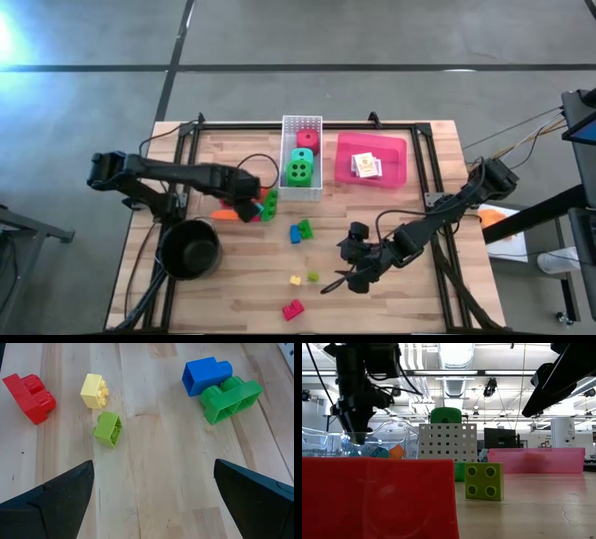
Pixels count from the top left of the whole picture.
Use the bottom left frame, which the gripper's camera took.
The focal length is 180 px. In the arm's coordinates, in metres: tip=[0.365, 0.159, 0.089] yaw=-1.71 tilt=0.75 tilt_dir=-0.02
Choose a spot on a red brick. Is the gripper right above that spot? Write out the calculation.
Red brick: pixel (29, 397)
Spot straight below the gripper: (161, 489)
Error right in the picture ≈ -0.155 m
Error up in the picture ≈ 0.104 m
Picture right, in the arm's axes = (cos(yaw), sin(yaw)) = (cos(-1.71), sin(-1.71)) = (-0.139, -0.990)
Picture up, in the arm's axes = (-sin(yaw), cos(yaw)) = (0.990, -0.139)
Move = error right × picture right + error up × picture up = -0.155 × (-0.139, -0.990) + 0.104 × (0.990, -0.139) = (0.125, 0.139) m
Goal = tip + move = (0.365, 0.159) + (0.125, 0.139) = (0.490, 0.298) m
Length of the move = √(0.125² + 0.139²) = 0.187 m
Lined up (within 0.02 m)? 0.187 ≥ 0.02, so no
